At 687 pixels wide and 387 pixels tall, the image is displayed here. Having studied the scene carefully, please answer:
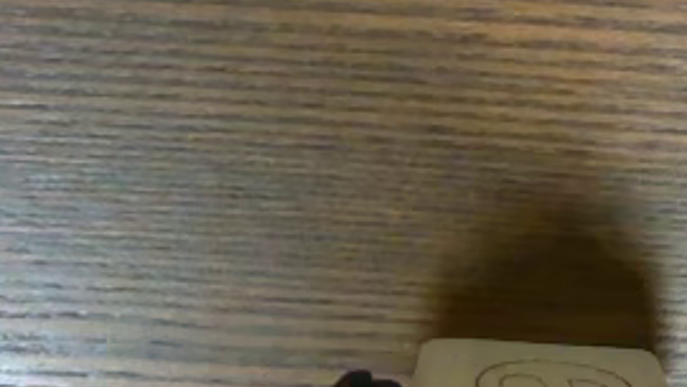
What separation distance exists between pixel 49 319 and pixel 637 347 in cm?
7.5

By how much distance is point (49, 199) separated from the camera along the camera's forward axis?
0.112m

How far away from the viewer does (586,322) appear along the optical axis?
0.334 ft

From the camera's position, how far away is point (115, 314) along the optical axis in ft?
0.374

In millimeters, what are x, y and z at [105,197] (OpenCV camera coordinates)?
(-28, 0, 110)

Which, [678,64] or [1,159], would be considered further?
[1,159]

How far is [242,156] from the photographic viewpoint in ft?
0.345

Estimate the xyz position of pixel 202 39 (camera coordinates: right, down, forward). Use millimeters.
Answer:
(-16, -18, 102)

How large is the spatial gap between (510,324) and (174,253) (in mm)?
43

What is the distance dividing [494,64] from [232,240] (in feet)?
0.129

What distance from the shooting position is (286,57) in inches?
3.96

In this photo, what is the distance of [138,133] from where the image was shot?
107 millimetres

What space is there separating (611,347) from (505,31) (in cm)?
4.2

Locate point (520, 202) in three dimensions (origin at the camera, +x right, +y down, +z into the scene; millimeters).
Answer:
(22, 1, 99)

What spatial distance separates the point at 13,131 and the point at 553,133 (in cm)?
6.6

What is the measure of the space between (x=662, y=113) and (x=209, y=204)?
5.6cm

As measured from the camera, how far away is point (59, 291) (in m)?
0.115

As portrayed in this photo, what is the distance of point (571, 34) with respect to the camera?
0.305 feet

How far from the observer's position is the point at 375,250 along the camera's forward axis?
0.105 meters
